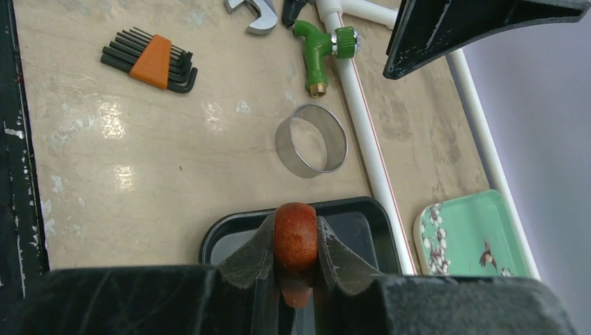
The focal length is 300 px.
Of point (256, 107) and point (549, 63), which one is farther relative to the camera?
point (549, 63)

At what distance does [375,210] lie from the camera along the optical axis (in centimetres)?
38.2

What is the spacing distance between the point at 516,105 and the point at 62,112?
28.26 inches

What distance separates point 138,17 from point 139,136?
123 mm

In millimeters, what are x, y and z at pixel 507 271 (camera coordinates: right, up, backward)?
(384, -187, -558)

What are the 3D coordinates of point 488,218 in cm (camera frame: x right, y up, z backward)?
(35.6, -8.8, -57.0)

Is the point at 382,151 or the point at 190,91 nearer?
the point at 190,91

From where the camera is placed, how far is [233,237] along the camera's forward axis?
11.29 inches

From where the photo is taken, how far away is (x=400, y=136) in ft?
1.59

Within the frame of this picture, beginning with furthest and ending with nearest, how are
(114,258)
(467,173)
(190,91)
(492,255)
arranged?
(467,173)
(492,255)
(190,91)
(114,258)

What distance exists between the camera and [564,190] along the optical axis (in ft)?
1.80

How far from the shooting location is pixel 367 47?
0.50m

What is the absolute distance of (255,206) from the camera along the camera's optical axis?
1.018 ft

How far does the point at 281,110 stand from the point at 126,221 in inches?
7.95

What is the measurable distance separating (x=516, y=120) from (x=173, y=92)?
0.63 meters

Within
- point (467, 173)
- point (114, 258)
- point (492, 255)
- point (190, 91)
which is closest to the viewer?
point (114, 258)

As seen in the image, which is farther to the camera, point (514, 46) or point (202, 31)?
point (514, 46)

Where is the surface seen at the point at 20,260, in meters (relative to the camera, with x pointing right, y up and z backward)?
(-0.187, -0.059, -0.199)

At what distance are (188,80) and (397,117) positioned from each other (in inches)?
13.04

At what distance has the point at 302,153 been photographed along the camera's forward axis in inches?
14.17

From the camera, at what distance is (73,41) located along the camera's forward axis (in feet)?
0.83

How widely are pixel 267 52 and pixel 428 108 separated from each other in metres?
0.34

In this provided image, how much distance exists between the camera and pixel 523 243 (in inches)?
23.28
